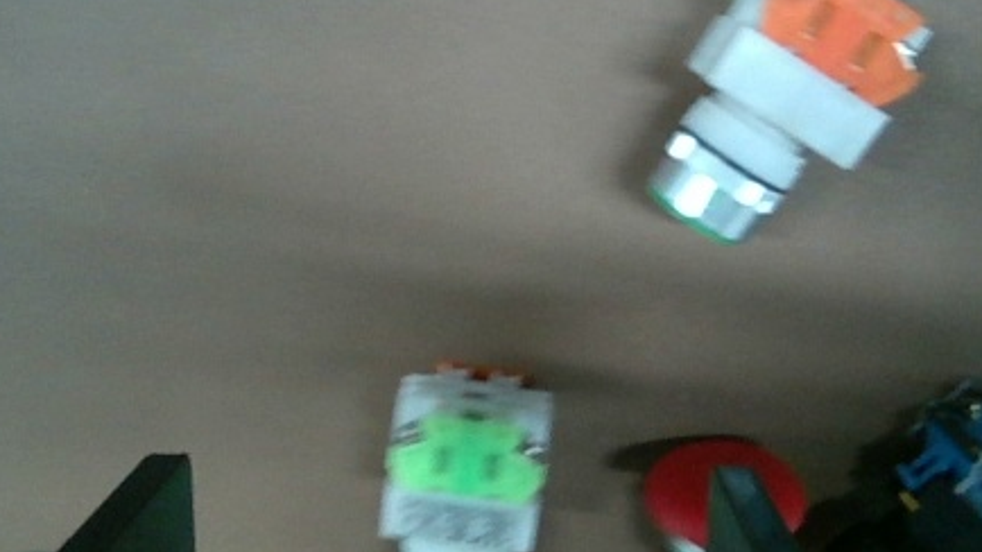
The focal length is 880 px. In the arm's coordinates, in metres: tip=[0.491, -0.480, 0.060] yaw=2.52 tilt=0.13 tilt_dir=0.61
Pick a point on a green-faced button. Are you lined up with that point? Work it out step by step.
Green-faced button: pixel (469, 471)
Spot straight below the gripper: (472, 402)
Gap right in the image ≈ -0.001 m
Gap up in the image ≈ -0.014 m
Image right, in the arm's axes = (cos(yaw), sin(yaw)) = (cos(2.52), sin(2.52)) = (-0.813, 0.582)
Image up, in the arm's axes = (-sin(yaw), cos(yaw)) = (-0.582, -0.813)
Move = gap right × image right + gap up × image up = -0.001 × (-0.813, 0.582) + (-0.014) × (-0.582, -0.813) = (0.009, 0.011) m
Goal = tip + move = (0.491, -0.480) + (0.009, 0.011) = (0.500, -0.469) m
Length of the move = √(0.009² + 0.011²) = 0.014 m
Lined up (within 0.02 m)? 0.014 < 0.02, so yes
